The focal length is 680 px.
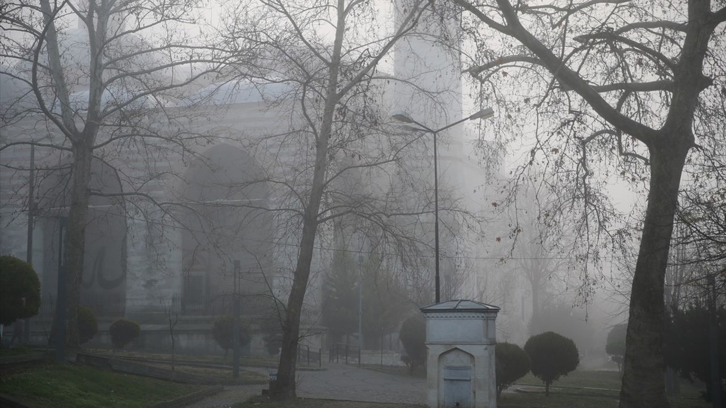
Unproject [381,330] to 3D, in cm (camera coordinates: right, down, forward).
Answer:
(98, 672, 3638)

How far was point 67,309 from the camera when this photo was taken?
17.8m

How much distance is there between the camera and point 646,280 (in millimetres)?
11641

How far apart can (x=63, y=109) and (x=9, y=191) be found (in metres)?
19.7

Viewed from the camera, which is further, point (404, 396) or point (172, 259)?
point (172, 259)

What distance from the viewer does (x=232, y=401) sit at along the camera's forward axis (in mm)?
16188

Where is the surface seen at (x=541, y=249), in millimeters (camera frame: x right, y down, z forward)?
(12659, 3230, 48344)

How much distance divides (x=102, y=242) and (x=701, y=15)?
3810 cm

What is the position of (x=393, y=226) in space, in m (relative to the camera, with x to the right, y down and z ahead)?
(0.71, 0.51, 15.66)

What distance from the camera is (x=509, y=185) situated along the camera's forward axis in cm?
1432

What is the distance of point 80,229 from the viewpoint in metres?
18.1

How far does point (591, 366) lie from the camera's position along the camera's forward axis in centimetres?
5547

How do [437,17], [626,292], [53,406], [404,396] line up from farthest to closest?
[626,292]
[404,396]
[437,17]
[53,406]

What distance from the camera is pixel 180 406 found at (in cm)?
1557

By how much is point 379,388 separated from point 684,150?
42.8 ft

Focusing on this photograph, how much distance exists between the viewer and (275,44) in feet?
48.9

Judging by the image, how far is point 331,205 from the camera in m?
16.9

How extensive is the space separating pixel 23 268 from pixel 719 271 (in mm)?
13793

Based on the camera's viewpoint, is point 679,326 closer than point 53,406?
No

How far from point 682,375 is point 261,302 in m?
24.2

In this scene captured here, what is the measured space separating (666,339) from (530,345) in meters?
3.67

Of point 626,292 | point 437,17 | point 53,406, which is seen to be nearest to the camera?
point 53,406

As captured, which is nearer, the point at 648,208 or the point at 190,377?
the point at 648,208
